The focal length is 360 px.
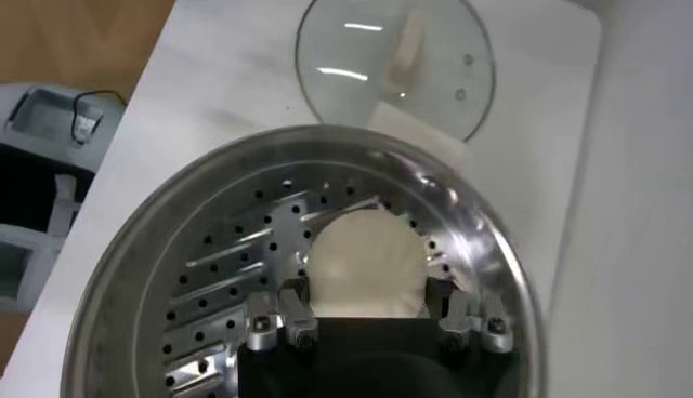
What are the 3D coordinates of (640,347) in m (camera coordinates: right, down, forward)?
(0.288, 0.146, 0.349)

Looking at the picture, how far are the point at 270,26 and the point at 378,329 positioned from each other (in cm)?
44.9

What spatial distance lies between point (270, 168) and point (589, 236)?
1.378 feet

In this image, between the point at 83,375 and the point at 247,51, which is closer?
the point at 83,375

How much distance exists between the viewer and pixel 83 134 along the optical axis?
966 mm

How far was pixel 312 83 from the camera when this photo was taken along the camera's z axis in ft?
1.542

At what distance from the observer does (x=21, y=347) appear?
38.2 centimetres

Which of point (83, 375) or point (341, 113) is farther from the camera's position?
point (341, 113)

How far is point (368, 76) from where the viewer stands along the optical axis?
0.483m

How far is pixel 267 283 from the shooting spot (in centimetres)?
28.6

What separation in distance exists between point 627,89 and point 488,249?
41.1 cm

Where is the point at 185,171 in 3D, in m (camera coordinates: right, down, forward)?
(-0.103, -0.018, 0.220)

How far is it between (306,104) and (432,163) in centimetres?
26.6

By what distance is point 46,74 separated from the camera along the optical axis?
3.794 ft

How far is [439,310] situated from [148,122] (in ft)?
1.362

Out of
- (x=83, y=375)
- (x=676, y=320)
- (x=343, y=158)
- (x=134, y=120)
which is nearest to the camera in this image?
(x=83, y=375)

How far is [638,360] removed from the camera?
347 millimetres

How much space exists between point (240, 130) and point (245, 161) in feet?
0.728

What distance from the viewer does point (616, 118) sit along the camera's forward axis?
0.483 m

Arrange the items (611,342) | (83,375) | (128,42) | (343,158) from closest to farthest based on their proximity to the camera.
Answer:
1. (83,375)
2. (343,158)
3. (611,342)
4. (128,42)

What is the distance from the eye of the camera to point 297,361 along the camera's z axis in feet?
0.449

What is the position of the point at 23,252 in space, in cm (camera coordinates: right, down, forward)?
(-78.4, 12.5, 84.3)
